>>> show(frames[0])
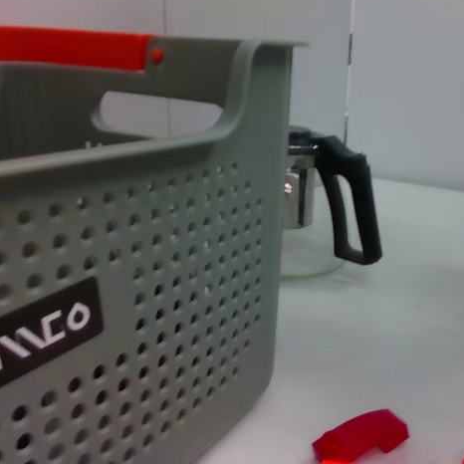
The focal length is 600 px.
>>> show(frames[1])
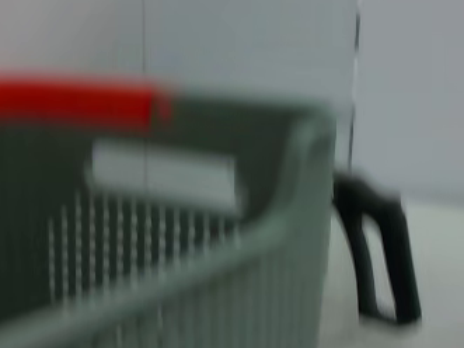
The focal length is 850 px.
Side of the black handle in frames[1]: right.
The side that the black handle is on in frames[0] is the right.
